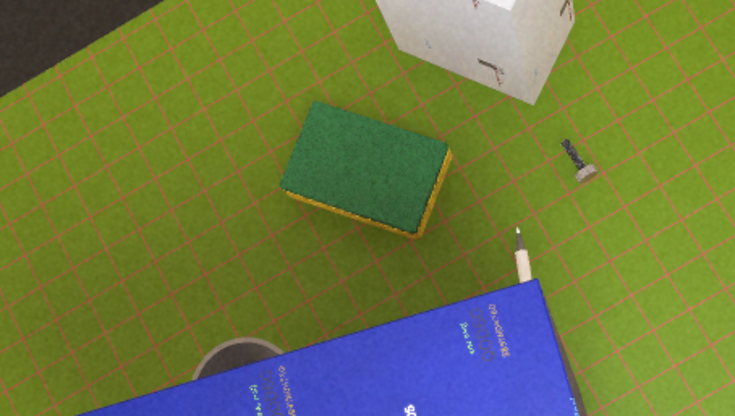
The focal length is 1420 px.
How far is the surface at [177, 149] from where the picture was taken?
97.3 centimeters
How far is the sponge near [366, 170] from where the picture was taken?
91.7 centimeters
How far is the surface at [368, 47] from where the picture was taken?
96.5 centimeters
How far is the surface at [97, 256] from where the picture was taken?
96.4 centimeters
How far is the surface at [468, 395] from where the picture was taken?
55.5 centimeters
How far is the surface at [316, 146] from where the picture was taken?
92.8 centimeters
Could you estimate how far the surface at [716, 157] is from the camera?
90.0 centimeters
